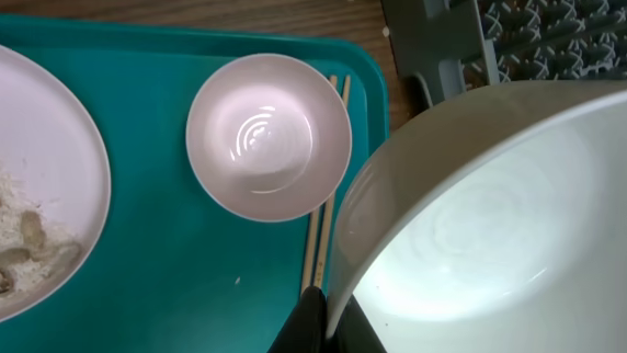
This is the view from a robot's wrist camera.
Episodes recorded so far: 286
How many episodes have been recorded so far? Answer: 286 episodes
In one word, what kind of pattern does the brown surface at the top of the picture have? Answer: Woodgrain
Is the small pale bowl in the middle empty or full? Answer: The small bowl is empty.
What's the depth of the large white bowl @ (503,220) in this frame, in millimeters? Return JSON. Answer: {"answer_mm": 126}
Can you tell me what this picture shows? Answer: A gripper's dark tips are beside a large white bowl, over a teal tray that holds a smaller pale bowl and a pair of chopsticks, with a plate of pale bits at the left.
